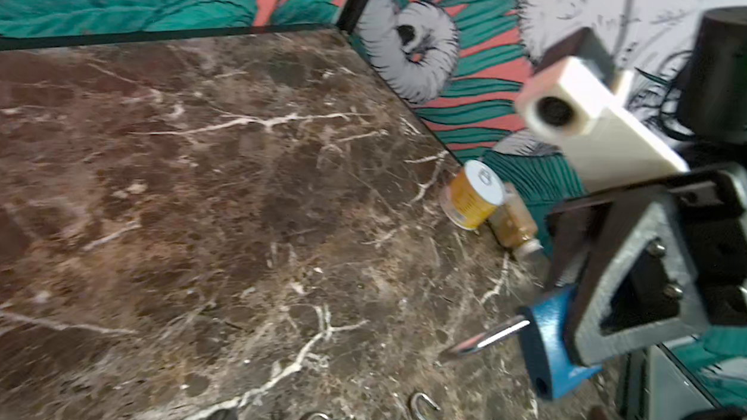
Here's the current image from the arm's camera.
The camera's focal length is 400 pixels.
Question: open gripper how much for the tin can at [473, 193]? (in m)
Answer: Approx. 0.092 meters.

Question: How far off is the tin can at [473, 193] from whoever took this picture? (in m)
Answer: Approx. 0.553 meters.

